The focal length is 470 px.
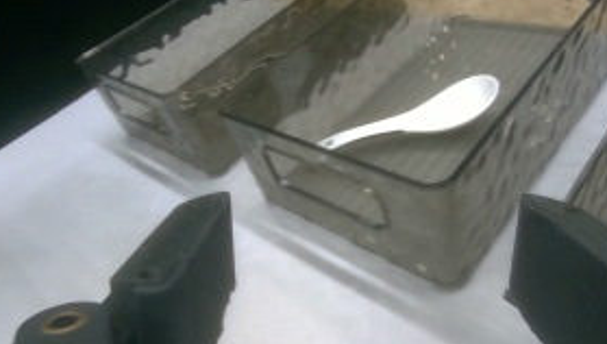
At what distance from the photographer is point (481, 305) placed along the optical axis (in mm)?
221

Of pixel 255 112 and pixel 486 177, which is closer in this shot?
pixel 486 177

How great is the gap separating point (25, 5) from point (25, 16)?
1.2 cm

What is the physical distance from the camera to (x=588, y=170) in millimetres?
164

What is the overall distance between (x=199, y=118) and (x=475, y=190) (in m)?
0.20

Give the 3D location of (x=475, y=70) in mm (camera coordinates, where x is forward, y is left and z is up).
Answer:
(361, -133, 78)

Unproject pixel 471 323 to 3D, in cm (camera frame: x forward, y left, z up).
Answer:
(21.7, -7.9, -7.2)

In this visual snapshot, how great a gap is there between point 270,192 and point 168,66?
21.5cm

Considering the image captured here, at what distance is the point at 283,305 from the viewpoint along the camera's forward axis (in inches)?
10.10

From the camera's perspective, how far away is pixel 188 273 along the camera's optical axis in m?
0.07

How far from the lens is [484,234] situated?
228 millimetres

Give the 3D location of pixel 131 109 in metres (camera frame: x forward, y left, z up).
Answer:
(0.390, 0.137, 0.049)

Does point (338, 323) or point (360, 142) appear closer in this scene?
point (338, 323)

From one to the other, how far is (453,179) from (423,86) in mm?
196

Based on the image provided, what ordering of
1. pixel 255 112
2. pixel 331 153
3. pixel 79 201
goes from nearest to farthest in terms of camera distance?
pixel 331 153, pixel 255 112, pixel 79 201

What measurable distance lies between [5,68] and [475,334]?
0.58 metres

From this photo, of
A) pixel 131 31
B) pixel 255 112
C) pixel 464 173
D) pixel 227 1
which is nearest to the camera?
pixel 464 173

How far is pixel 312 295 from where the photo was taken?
256mm

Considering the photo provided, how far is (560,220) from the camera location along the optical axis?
8.1 centimetres

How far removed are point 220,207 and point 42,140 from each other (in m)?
0.47

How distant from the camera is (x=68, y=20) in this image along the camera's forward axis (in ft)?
1.93

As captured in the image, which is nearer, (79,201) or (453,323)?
(453,323)

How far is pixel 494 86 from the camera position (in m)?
0.29
